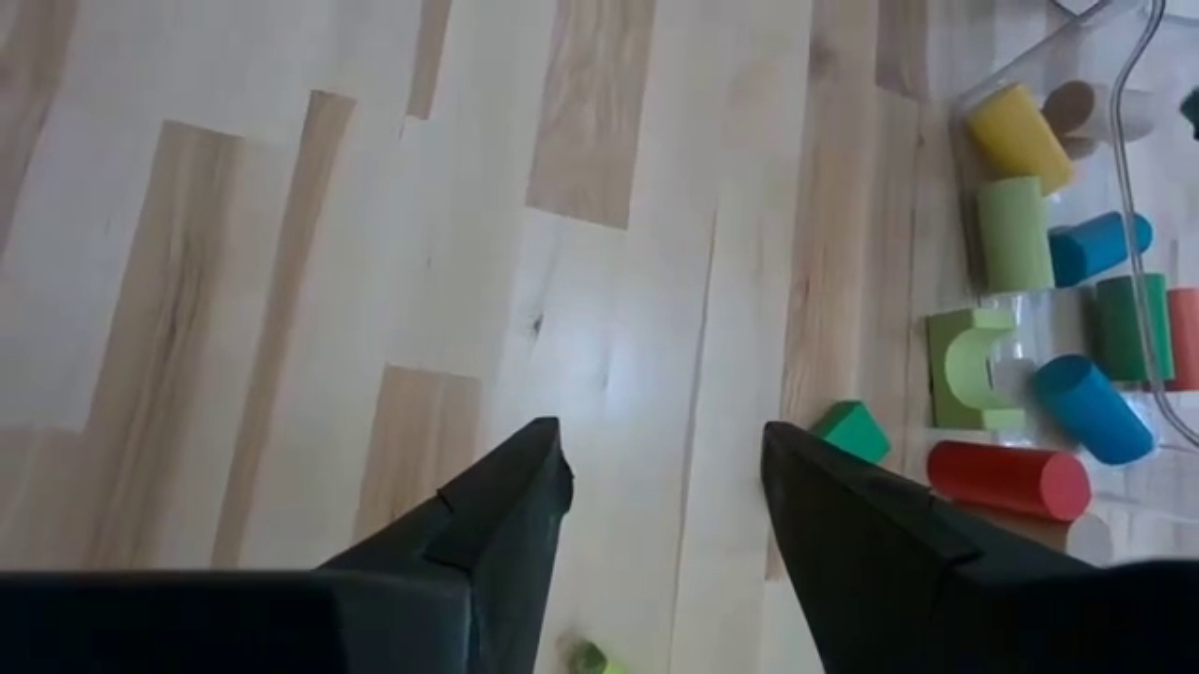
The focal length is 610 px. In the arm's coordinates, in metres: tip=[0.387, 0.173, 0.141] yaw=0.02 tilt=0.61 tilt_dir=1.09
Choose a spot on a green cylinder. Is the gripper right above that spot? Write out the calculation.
Green cylinder: pixel (1014, 227)
Going straight down, the gripper lands at: (524, 441)
Offset right in the image ≈ 0.251 m
Offset up in the image ≈ 0.112 m
Image right, in the arm's axes = (cos(yaw), sin(yaw)) = (cos(0.02), sin(0.02)) = (1.000, 0.020)
Image up, in the arm's axes = (-sin(yaw), cos(yaw)) = (-0.020, 1.000)
Move = offset right × image right + offset up × image up = 0.251 × (1.000, 0.020) + 0.112 × (-0.020, 1.000) = (0.249, 0.117) m
New position = tip + move = (0.387, 0.173) + (0.249, 0.117) = (0.636, 0.290) m
Length of the move = √(0.249² + 0.117²) = 0.275 m
Lined up (within 0.02 m)? 0.275 ≥ 0.02, so no
